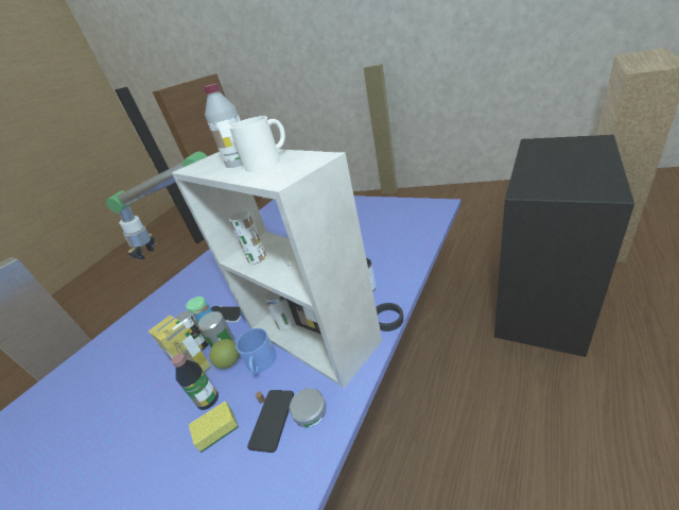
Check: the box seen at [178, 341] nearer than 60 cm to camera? No.
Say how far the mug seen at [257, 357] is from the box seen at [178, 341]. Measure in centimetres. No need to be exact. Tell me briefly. Somewhere around 21 cm.
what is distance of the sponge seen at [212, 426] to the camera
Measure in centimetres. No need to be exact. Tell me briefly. Depth: 78 cm.
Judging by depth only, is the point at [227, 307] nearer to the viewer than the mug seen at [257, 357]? No.
